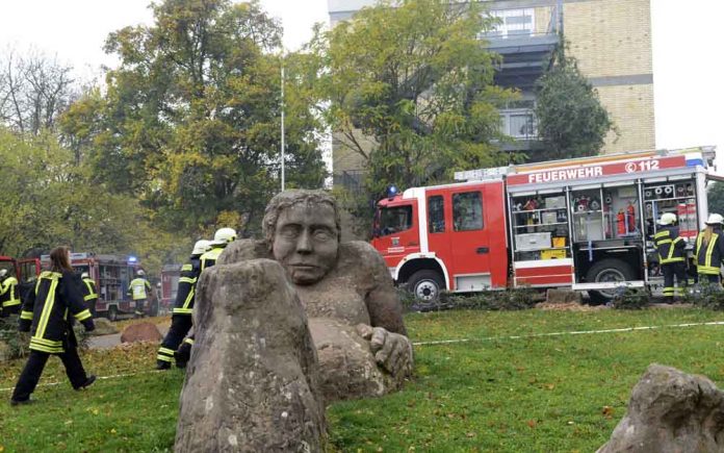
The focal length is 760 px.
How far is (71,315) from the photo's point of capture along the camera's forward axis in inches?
349

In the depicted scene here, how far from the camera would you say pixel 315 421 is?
4660 mm

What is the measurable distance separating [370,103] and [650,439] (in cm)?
2056

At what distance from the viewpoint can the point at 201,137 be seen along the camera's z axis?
89.2 ft

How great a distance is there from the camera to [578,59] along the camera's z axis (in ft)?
109

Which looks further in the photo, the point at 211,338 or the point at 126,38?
the point at 126,38

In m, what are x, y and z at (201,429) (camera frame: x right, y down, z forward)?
(-0.93, 1.17, 4.37)

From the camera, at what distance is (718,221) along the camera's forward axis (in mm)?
15555

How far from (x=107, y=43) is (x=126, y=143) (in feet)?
13.2

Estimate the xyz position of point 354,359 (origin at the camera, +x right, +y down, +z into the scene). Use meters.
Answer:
(-0.07, 1.17, 6.67)

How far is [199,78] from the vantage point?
29.3 metres

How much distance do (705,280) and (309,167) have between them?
1663 centimetres

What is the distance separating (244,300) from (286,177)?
2400 cm

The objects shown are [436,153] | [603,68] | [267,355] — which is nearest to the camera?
[267,355]

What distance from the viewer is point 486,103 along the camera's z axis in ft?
74.9

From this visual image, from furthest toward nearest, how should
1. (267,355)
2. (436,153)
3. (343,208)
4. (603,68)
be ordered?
1. (603,68)
2. (343,208)
3. (436,153)
4. (267,355)

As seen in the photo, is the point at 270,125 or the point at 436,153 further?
the point at 270,125

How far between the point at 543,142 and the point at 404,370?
79.2 feet

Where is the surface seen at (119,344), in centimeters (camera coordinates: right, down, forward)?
(-526, 255, 1644)

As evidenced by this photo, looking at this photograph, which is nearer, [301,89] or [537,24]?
[301,89]

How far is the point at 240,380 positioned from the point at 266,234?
3268 millimetres

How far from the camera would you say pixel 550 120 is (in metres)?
29.2

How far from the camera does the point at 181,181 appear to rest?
27.2 metres
